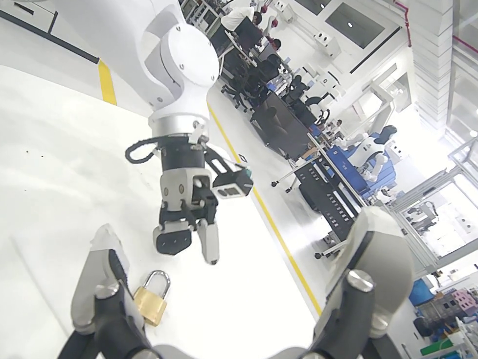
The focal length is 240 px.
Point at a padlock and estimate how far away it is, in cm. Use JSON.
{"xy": [150, 303], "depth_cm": 30.4}
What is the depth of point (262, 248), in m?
0.578
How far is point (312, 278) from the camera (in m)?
2.338
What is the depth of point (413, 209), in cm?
253.8
